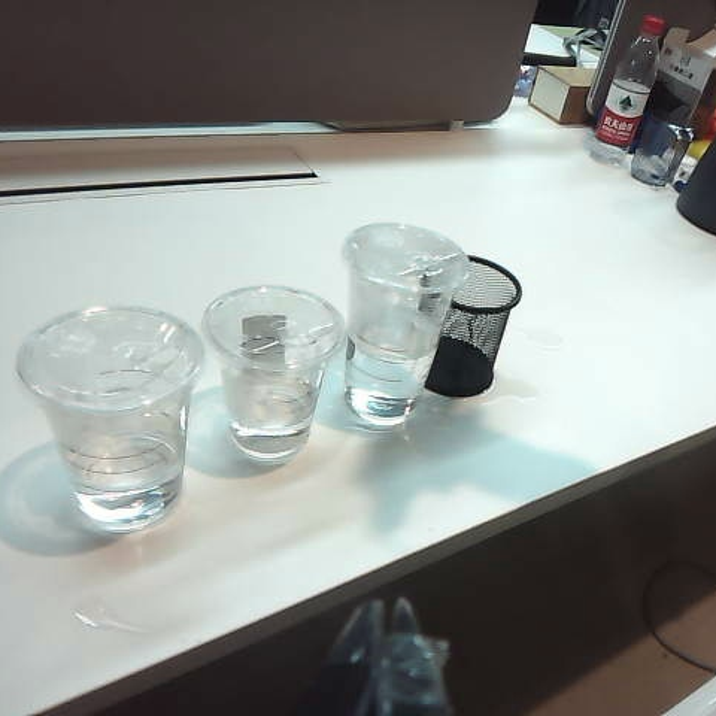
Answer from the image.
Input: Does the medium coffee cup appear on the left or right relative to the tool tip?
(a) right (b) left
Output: (b)
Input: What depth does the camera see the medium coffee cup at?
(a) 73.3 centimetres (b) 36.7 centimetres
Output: (b)
